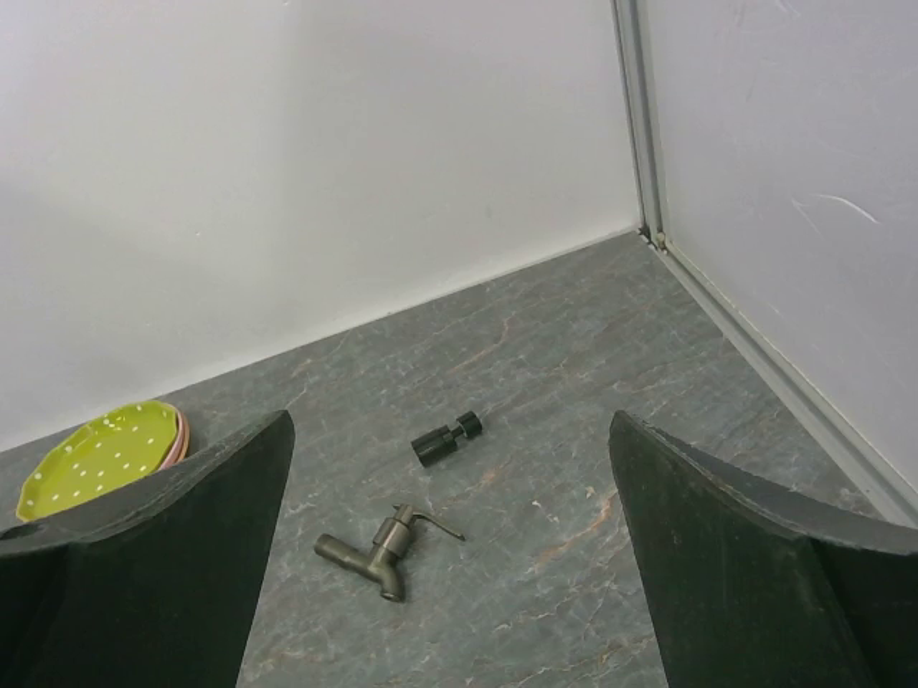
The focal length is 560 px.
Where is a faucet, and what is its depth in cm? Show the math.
Pixel: (393, 536)
Edge pixels: (366, 577), (412, 506)
Apparent size = √((412 - 366)² + (577 - 506)²) = 85 px
Physical size ≈ 6.9 cm
Distance from the camera = focal length × physical size / apparent size = 560 × 6.9 / 85 = 45.5 cm
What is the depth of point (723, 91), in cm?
50.8
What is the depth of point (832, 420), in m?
0.460
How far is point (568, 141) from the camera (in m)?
0.722
